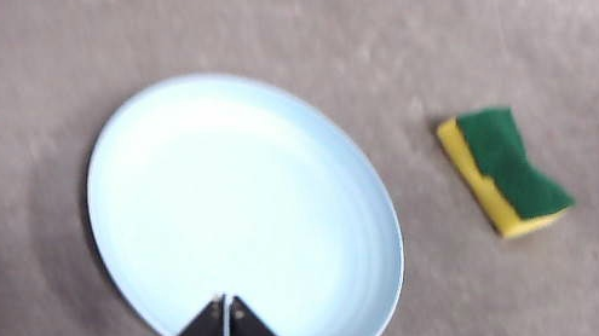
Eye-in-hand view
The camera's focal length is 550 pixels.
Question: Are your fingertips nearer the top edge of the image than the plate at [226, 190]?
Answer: No.

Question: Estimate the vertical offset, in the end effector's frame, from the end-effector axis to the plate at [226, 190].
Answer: The TCP, moving up or down in the gripper's own frame to center on the plate at [226, 190], needs to go 42 millimeters down.

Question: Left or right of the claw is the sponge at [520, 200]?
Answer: To center on the sponge at [520, 200], the arm must translate right.

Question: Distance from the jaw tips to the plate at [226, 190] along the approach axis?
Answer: Only counting the approach direction, the plate at [226, 190] is forward of the fingertip plane by 215 millimeters.

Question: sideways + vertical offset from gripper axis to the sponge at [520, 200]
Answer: To line the gripper up with the sponge at [520, 200] in its own frame, it should move 220 millimeters right and 71 millimeters down.

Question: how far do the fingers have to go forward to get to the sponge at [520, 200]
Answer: The axial distance from the jaws to the sponge at [520, 200] is 275 millimeters.

